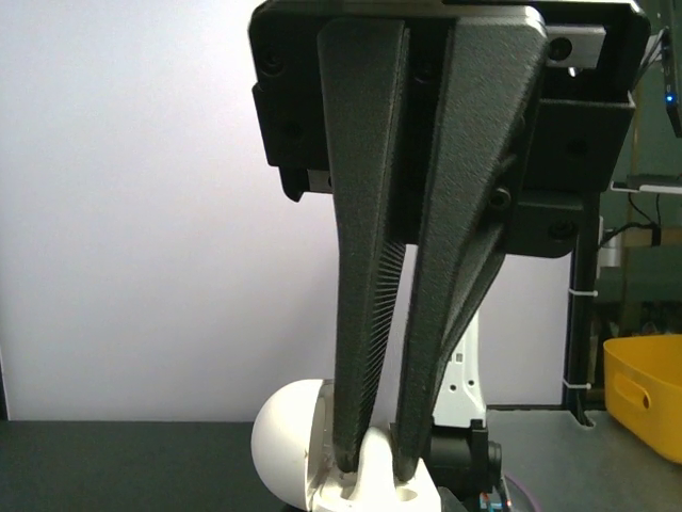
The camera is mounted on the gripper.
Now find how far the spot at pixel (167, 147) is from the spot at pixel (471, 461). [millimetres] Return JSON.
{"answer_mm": 640}
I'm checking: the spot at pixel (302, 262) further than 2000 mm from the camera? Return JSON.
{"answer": false}
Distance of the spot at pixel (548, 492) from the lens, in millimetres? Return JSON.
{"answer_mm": 559}
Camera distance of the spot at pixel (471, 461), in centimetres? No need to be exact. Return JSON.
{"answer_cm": 42}
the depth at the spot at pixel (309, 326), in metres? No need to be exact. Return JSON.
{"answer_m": 0.78}
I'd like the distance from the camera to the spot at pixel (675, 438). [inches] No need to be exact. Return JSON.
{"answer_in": 23}
